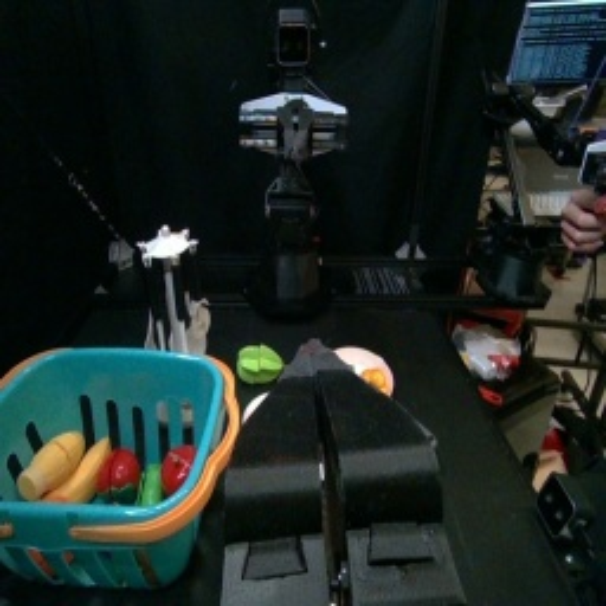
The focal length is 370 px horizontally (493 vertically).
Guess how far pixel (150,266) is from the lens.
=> ~52.2cm
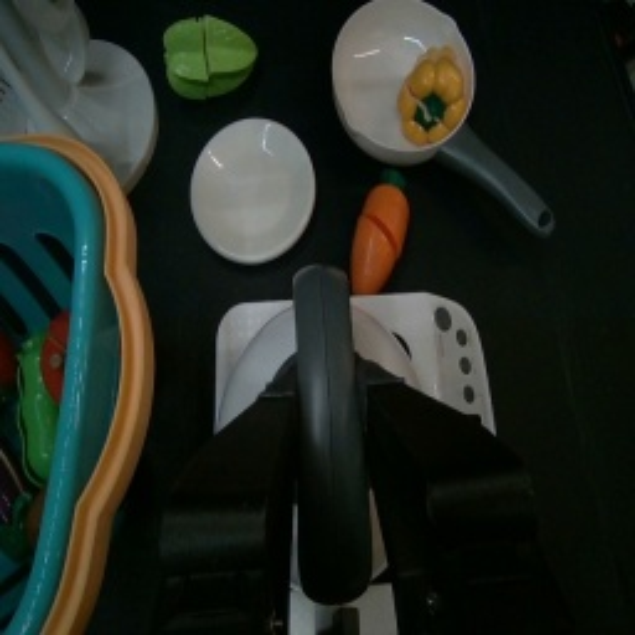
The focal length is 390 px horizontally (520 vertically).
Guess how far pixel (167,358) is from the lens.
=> ~28.2cm
